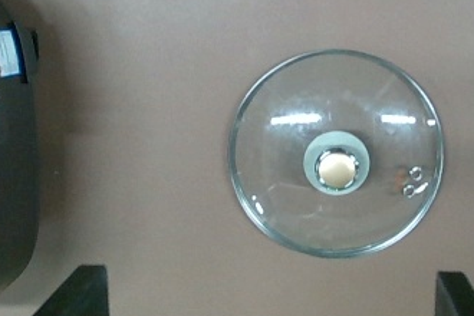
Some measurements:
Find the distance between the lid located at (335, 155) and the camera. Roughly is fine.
23 inches
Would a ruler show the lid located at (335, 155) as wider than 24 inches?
nope
